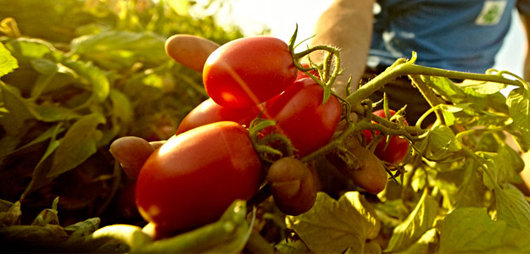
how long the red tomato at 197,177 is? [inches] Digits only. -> 2.7
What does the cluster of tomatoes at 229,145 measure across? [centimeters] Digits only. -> 11.7
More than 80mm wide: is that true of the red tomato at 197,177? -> No.
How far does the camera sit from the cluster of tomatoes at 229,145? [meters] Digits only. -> 0.271
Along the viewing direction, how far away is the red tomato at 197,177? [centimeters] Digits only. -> 26.4
